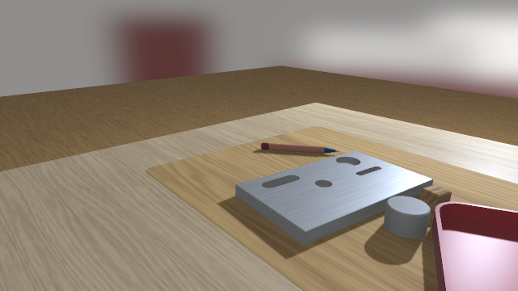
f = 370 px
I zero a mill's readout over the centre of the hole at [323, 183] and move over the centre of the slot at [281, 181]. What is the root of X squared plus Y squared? 5 cm
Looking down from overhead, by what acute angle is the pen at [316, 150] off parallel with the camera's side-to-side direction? 10°
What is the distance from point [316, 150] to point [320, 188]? 14 cm
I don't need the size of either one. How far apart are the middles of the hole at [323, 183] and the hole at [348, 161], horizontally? 8 cm
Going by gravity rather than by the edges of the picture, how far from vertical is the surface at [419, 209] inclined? 90°
